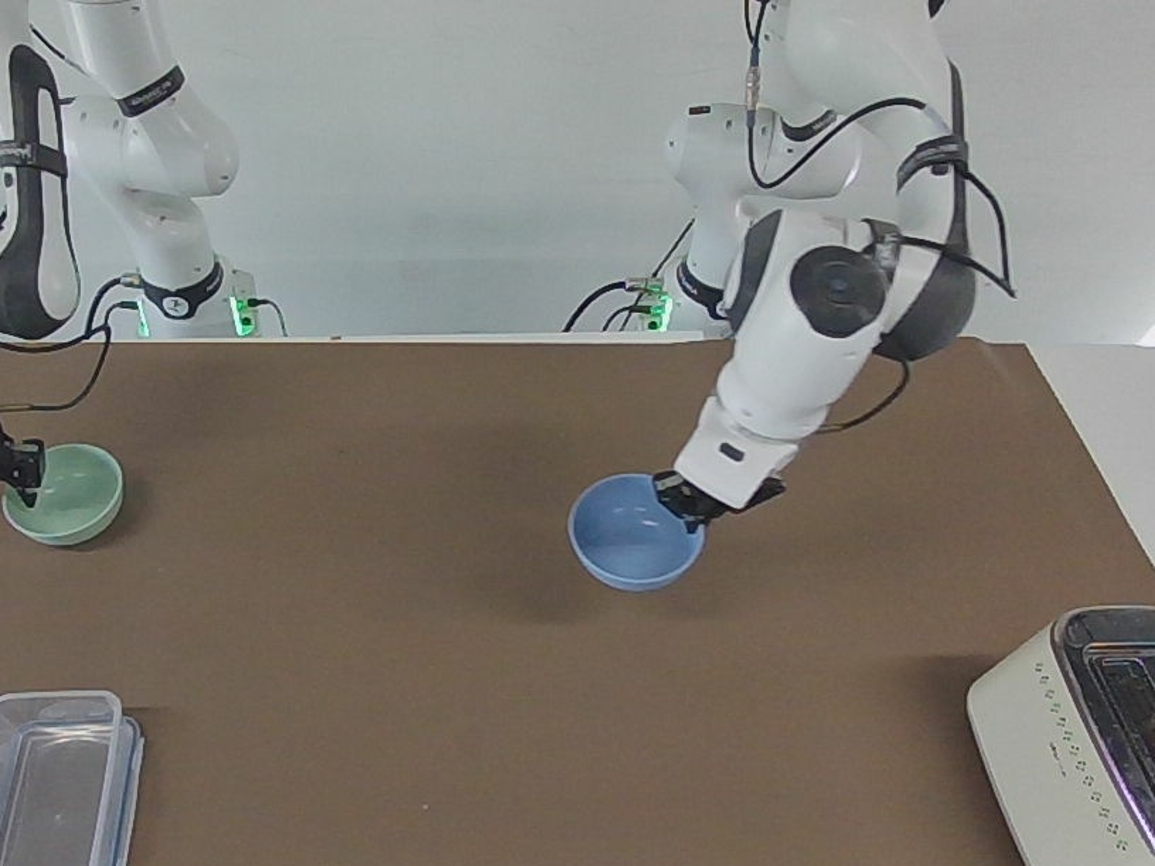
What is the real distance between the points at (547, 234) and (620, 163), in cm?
20.9
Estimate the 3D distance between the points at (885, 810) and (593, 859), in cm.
30.1
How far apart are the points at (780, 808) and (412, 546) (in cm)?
48.7
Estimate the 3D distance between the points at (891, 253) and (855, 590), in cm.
48.5
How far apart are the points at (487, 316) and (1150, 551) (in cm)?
133.9
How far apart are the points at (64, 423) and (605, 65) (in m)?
1.124
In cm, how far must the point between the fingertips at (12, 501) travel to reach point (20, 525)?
3.9
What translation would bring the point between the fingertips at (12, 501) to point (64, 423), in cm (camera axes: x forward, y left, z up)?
11.8, -0.9, 10.4
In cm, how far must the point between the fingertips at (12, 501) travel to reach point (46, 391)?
21.1
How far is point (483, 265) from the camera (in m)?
1.926
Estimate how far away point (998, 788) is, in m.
0.877
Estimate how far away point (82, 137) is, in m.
1.088
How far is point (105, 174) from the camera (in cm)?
111.4
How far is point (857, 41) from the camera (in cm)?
69.7
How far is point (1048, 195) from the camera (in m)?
1.825
